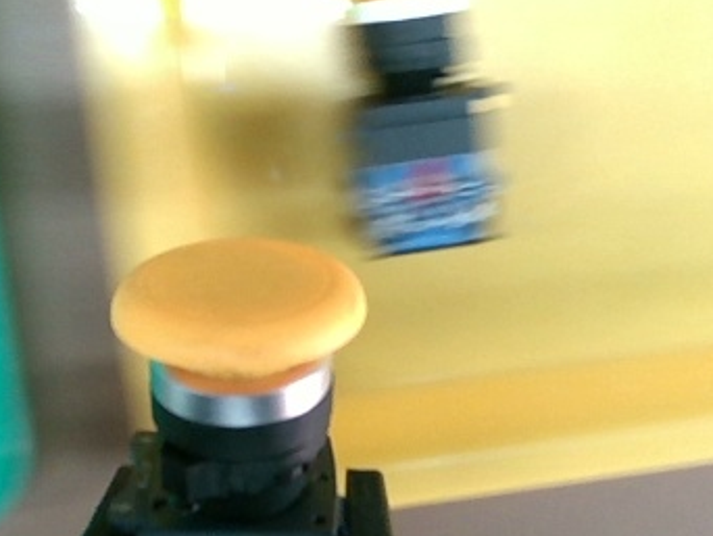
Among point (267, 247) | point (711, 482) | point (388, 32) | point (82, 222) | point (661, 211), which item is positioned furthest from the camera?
point (711, 482)

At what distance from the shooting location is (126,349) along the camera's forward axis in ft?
0.762

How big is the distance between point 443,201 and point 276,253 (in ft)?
0.280

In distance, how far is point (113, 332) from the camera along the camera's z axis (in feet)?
0.770

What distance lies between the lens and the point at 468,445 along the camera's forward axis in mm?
239

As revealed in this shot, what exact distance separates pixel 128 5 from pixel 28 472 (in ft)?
0.465

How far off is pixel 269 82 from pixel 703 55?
0.422ft

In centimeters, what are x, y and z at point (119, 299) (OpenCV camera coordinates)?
(-3.7, 0.5, 12.6)

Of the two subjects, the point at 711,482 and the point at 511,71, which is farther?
the point at 711,482

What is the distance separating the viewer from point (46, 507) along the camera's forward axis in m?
0.245

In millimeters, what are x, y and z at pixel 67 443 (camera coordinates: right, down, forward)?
(-87, 53, 241)

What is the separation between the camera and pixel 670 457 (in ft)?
0.808

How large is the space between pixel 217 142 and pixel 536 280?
106 millimetres

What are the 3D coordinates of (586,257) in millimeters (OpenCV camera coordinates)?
(70, -4, 252)

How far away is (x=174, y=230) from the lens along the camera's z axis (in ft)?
0.707

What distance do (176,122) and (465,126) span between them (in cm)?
7.6

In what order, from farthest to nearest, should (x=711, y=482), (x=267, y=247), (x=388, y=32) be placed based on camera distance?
(x=711, y=482), (x=388, y=32), (x=267, y=247)

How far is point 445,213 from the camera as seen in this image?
0.216m

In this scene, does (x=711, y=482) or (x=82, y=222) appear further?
(x=711, y=482)

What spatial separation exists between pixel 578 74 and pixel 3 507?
0.216 m

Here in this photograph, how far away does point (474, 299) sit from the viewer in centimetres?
25.1

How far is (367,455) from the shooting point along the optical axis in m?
0.236

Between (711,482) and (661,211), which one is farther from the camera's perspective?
(711,482)
